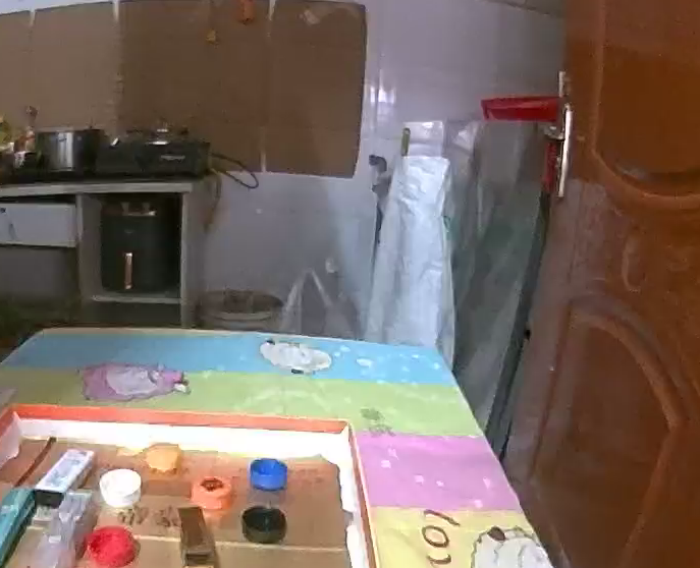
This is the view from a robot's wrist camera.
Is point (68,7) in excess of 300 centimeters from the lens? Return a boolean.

False

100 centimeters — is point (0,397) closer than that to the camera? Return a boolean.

True

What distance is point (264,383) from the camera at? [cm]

Approx. 65.9 centimeters

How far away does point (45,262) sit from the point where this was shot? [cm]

Approx. 199.2 centimeters

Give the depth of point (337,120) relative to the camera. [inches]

Approx. 88.5 inches

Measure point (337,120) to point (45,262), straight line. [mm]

Approx. 1142 millimeters

